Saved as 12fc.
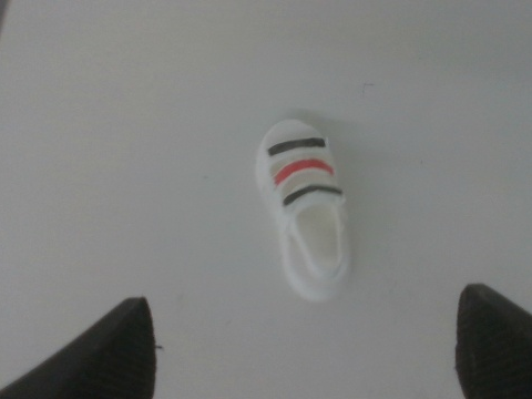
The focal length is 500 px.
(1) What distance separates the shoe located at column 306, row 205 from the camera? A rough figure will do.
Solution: 32 cm
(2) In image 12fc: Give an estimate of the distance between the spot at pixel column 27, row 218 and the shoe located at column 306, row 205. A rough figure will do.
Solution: 20 cm
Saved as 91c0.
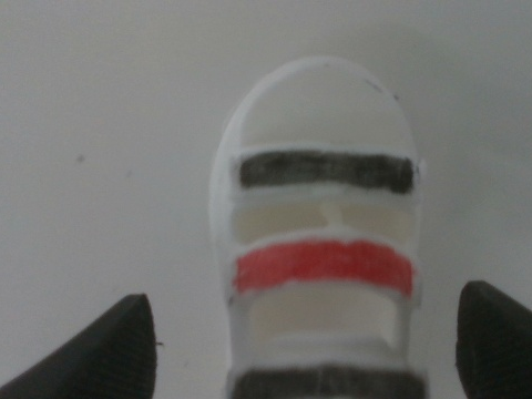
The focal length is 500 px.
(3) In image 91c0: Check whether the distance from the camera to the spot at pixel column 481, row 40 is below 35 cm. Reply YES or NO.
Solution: YES
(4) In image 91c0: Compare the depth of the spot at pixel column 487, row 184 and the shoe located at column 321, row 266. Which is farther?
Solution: The spot at pixel column 487, row 184
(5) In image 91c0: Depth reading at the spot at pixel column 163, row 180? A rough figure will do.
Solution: 15 cm
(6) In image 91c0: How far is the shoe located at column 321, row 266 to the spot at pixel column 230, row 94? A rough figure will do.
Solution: 7 cm
